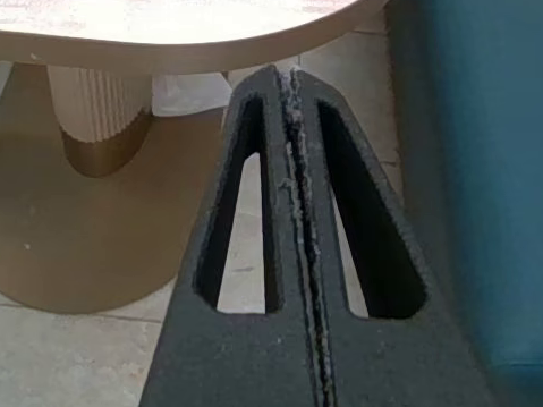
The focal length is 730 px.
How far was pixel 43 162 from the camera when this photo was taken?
3.873 ft

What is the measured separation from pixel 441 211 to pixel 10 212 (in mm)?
691

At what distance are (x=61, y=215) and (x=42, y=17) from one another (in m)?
0.838

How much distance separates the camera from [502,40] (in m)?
0.779

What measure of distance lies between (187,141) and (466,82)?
1.899 feet

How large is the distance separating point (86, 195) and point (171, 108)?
0.208 metres

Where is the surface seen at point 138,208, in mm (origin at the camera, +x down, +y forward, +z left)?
(6, 1143, 210)

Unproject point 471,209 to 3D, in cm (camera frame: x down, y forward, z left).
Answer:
(0.3, 67.9, -17.7)

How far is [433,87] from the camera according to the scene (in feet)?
2.601

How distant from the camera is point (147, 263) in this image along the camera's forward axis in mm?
1091

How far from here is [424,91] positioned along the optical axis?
83.9 centimetres

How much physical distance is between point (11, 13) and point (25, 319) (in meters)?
0.779

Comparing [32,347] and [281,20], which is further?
[32,347]

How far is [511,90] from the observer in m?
0.737

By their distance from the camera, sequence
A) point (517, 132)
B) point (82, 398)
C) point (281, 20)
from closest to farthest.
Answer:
1. point (281, 20)
2. point (517, 132)
3. point (82, 398)

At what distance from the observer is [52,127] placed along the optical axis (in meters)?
1.222

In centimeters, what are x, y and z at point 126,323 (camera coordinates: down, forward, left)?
(16.7, 104.1, 20.7)

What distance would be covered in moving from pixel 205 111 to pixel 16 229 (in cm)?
37.5

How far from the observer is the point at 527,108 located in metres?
0.723

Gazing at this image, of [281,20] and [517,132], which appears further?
[517,132]

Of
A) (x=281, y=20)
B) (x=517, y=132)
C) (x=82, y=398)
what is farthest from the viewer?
(x=82, y=398)

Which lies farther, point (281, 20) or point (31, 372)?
point (31, 372)

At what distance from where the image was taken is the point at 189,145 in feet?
3.986
